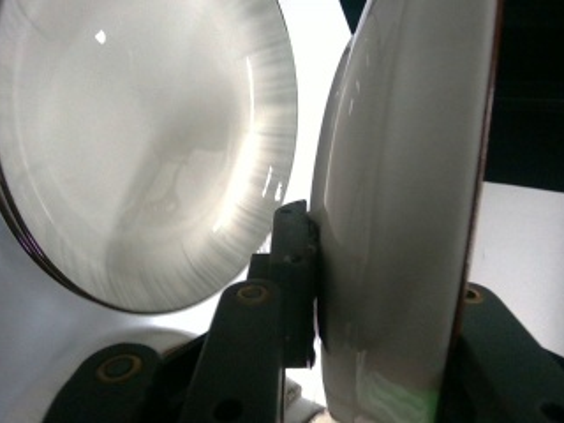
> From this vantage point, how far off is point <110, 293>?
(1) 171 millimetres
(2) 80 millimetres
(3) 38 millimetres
(1) 171 millimetres
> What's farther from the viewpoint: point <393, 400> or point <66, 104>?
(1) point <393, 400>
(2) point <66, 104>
(2) point <66, 104>
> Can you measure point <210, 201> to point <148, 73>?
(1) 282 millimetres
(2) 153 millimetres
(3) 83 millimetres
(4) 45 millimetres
(3) 83 millimetres
